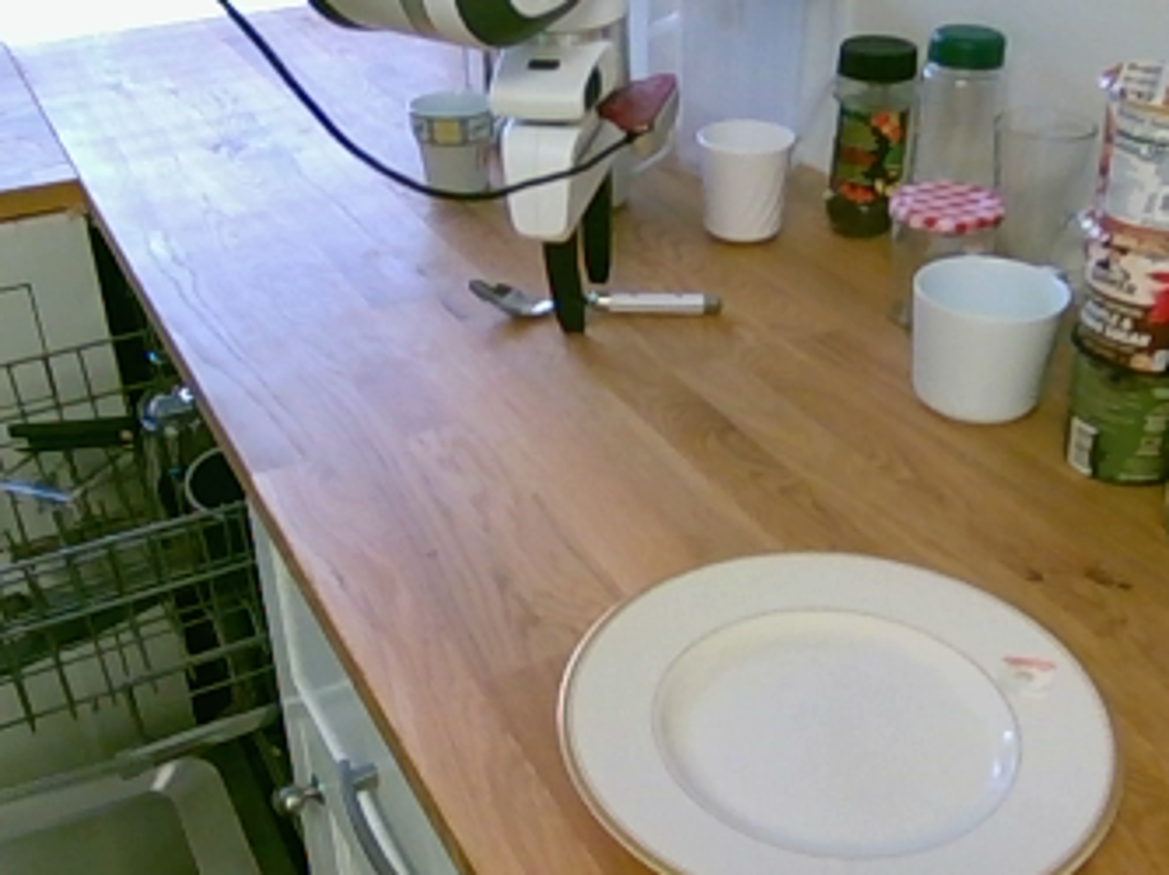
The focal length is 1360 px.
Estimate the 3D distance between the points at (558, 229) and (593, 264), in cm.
16.8
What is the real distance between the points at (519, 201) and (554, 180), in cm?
3.0
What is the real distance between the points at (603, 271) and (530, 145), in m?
0.203
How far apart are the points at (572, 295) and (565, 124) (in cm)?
14.1
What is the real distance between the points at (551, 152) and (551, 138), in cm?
0.9
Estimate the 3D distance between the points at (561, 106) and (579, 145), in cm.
6.6
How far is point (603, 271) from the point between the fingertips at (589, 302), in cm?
4.1
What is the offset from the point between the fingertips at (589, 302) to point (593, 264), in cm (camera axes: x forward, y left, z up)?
2.6, -0.2, 3.4
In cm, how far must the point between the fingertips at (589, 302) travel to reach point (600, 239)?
5.3
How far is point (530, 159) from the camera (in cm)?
88.1
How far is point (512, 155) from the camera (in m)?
0.884
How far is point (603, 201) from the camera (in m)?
1.035
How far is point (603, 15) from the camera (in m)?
0.886
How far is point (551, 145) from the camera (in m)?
0.876
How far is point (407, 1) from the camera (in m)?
0.813
